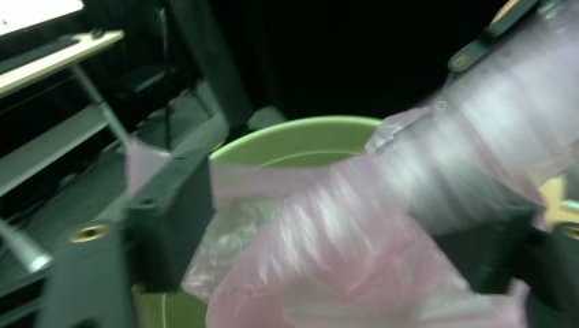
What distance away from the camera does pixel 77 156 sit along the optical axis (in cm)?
188.4

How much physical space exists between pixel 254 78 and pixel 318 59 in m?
0.44

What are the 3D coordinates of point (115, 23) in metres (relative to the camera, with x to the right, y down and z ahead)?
(-1.094, -0.882, 1.847)

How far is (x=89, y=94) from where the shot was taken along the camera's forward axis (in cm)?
169.3

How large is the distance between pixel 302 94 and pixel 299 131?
1.12 m

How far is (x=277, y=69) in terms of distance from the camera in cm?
133.2

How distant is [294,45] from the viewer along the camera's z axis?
3.888 feet

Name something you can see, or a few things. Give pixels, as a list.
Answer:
- bag (342, 246)

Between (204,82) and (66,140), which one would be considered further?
(204,82)

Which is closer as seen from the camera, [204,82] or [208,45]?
[208,45]

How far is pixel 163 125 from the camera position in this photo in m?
2.12

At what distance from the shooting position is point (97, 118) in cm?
177.3

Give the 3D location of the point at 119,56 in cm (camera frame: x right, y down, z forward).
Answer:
(-113.4, -71.7, 196.1)

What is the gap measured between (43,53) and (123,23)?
2.245ft

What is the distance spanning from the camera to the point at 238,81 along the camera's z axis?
1501 millimetres

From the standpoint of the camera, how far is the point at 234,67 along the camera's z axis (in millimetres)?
1462

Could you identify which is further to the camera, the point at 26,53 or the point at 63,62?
the point at 26,53

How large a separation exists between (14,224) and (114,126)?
73.8cm
